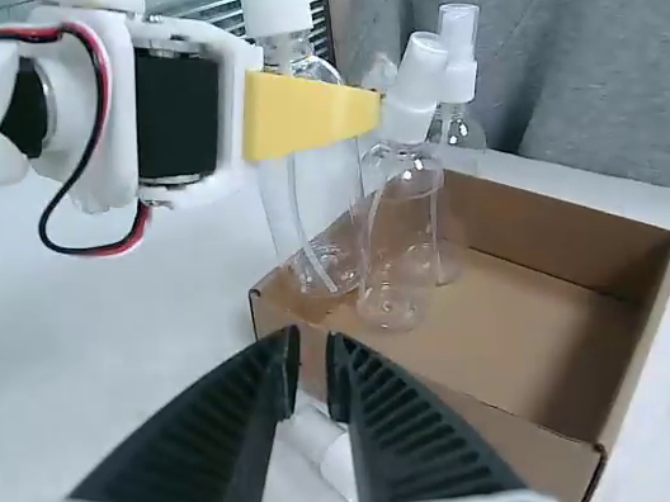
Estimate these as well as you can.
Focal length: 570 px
Looking through the camera, the box at (555, 339) is about 29 cm away.
In terms of distance to the camera, between the point at (321, 140) and the point at (116, 129) the larger belongs to the point at (321, 140).
The point at (442, 313) is at a depth of 31 cm.
Measured in 3D, the distance from the point at (657, 51) to the box at (555, 339) is 21 cm.
The real-world distance between the point at (432, 171) and the point at (116, 129) is approximately 15 cm.
Relative to the camera, the point at (432, 171) sits at a depth of 26 cm.
